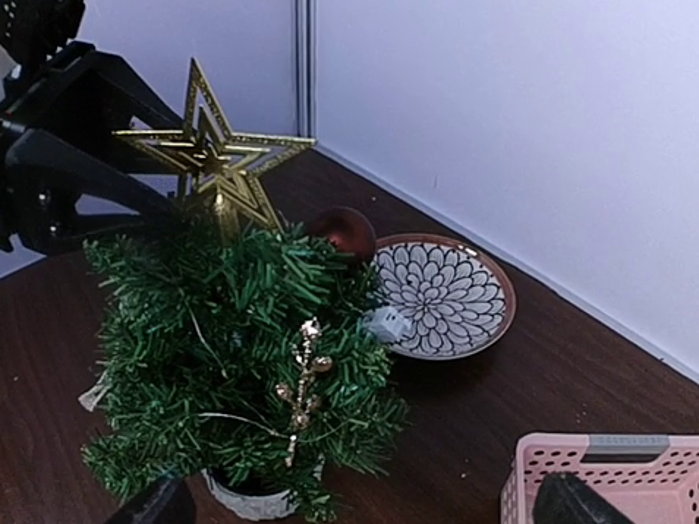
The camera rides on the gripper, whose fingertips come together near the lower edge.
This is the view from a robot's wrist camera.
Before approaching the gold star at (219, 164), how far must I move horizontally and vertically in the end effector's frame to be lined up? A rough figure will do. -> left by 6 centimetres, then up by 4 centimetres
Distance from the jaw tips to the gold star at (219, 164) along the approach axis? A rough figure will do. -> 13 centimetres
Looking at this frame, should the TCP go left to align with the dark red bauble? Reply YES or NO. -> YES
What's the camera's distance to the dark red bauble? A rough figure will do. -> 31 centimetres
